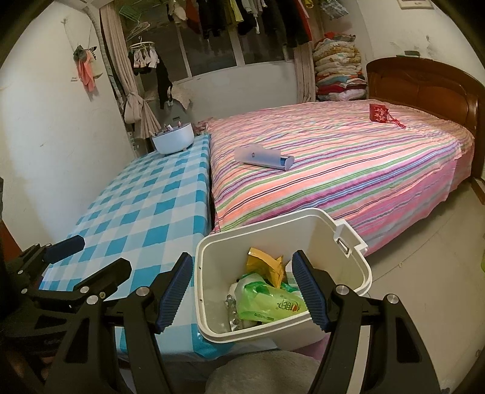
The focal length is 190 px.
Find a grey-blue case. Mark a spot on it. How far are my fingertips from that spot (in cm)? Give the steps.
Where the fingertips would meet: at (243, 257), depth ≈ 12.9 cm
Grey-blue case: at (263, 157), depth ≈ 44.7 cm
Forward = object depth − fingertip depth = 44.7 − 12.9 = 31.8 cm
Right of the fingertips ≈ 5.3 cm
Down from the fingertips ≈ -15.5 cm
Distance = √(forward² + right² + down²) = √(31.8² + 5.3² + (-15.5)²) = 35.8 cm
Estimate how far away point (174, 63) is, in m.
1.984
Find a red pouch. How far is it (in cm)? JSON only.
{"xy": [379, 112], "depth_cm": 68.4}
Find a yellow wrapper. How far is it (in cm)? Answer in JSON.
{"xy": [266, 265], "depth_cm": 29.8}
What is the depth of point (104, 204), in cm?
57.9
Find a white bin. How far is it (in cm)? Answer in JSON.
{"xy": [357, 272], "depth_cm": 19.6}
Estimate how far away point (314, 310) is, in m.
0.077
